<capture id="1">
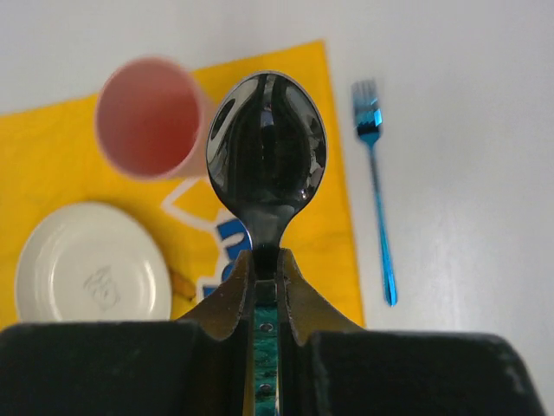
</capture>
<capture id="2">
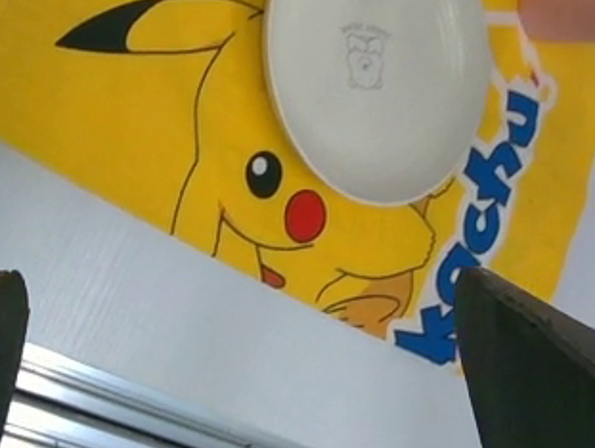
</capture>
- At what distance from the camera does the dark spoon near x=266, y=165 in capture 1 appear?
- Close to 122 millimetres.
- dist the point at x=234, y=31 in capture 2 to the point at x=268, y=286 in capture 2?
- Just about 159 millimetres.
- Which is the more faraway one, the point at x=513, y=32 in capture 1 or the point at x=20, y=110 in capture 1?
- The point at x=20, y=110 in capture 1, by depth.
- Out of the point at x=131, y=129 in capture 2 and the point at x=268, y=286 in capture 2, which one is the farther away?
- The point at x=268, y=286 in capture 2 is more distant.
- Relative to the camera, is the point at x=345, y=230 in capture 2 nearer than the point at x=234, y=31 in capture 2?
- no
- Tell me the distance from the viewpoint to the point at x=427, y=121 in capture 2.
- Estimated at 541 millimetres.
